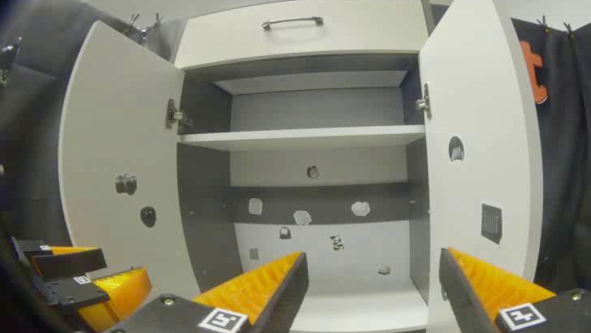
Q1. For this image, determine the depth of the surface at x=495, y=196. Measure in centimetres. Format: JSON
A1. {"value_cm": 18.4}

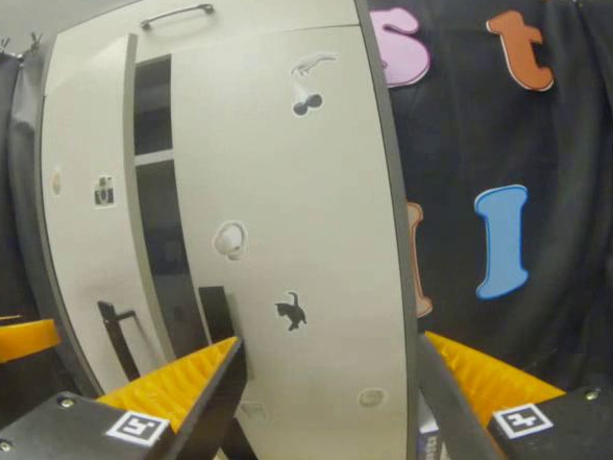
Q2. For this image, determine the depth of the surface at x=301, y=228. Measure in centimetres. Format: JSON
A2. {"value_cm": 39.1}

